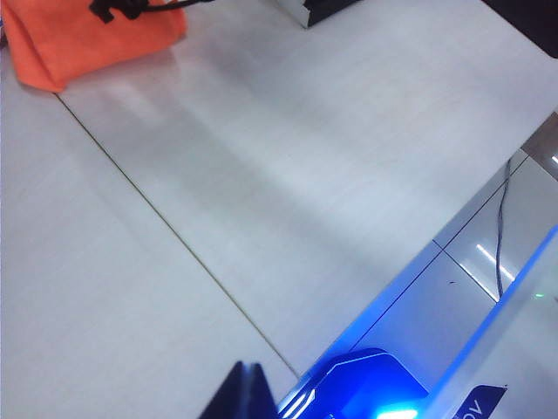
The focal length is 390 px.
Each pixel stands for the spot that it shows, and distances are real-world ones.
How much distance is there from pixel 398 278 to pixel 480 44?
0.42m

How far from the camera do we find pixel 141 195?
0.42 meters

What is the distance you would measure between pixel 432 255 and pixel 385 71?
0.93 metres

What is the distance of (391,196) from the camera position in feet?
1.57

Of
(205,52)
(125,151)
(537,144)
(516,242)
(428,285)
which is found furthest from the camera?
(537,144)

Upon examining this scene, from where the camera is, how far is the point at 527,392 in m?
0.42

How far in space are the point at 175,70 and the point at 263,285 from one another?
289mm

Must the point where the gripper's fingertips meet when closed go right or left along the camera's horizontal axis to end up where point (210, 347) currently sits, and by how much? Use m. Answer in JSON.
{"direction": "left", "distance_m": 0.063}

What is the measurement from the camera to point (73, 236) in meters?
0.39

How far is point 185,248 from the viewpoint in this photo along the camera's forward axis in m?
0.41

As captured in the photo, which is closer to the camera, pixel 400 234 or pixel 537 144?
pixel 400 234

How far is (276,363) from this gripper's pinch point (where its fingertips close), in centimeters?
30.6

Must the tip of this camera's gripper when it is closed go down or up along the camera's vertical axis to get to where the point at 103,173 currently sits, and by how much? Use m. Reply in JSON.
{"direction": "up", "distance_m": 0.078}

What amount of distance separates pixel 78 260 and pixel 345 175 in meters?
0.30

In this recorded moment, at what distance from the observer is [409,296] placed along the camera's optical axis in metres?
1.28

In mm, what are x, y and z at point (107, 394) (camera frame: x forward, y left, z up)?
(345, 155, -160)

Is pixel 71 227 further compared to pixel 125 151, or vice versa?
pixel 125 151

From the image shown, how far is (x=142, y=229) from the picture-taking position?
0.41 meters

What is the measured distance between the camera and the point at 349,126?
511 millimetres

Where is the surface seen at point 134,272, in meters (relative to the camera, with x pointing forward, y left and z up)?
(0.390, 0.149, -0.061)

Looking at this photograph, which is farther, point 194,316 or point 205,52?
point 205,52

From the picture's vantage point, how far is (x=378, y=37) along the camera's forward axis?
0.59 m

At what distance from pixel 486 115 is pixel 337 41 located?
0.23m

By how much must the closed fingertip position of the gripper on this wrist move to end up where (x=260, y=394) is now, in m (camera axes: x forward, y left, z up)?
(-0.010, -0.004, -0.001)

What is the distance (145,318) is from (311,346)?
0.534 feet

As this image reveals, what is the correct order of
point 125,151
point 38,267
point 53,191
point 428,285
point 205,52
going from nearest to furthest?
1. point 38,267
2. point 53,191
3. point 125,151
4. point 205,52
5. point 428,285

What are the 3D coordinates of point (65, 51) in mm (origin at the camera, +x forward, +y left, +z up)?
(445, 247, 178)
